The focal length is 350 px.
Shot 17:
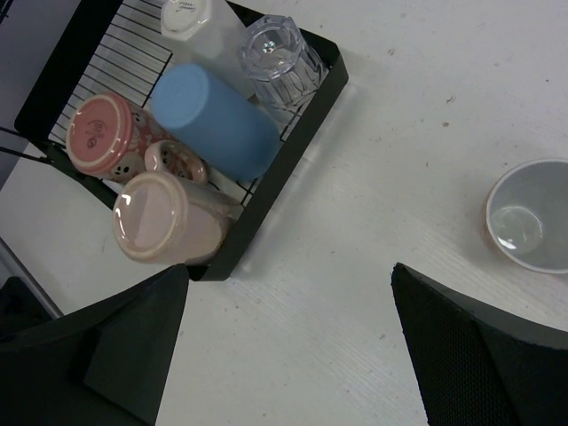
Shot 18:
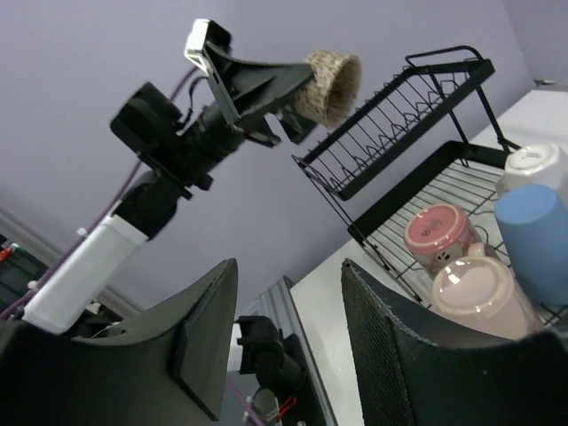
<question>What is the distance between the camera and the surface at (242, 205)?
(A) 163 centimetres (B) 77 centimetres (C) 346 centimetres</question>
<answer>(B) 77 centimetres</answer>
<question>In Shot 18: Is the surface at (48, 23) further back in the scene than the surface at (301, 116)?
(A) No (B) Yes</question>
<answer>(B) Yes</answer>
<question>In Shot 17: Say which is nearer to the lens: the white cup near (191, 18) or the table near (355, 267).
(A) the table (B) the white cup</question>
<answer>(B) the white cup</answer>
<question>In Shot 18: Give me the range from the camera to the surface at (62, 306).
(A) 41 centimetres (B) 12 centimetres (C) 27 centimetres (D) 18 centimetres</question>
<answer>(A) 41 centimetres</answer>
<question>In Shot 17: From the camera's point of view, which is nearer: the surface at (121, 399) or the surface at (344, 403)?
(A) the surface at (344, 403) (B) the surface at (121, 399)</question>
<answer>(B) the surface at (121, 399)</answer>
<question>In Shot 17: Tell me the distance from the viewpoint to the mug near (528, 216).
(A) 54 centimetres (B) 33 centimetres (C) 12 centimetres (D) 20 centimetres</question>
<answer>(B) 33 centimetres</answer>
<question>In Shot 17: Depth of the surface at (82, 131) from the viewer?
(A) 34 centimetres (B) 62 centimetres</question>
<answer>(A) 34 centimetres</answer>
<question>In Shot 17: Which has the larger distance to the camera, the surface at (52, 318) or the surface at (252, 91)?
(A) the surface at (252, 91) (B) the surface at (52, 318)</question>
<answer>(B) the surface at (52, 318)</answer>
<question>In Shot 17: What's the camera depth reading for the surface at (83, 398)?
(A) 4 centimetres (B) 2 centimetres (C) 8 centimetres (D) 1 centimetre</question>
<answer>(C) 8 centimetres</answer>
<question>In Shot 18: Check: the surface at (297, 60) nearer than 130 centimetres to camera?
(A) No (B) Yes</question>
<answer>(B) Yes</answer>
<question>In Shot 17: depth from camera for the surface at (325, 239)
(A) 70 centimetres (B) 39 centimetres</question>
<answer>(B) 39 centimetres</answer>
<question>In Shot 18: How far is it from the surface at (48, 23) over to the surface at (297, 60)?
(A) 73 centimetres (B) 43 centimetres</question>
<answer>(B) 43 centimetres</answer>
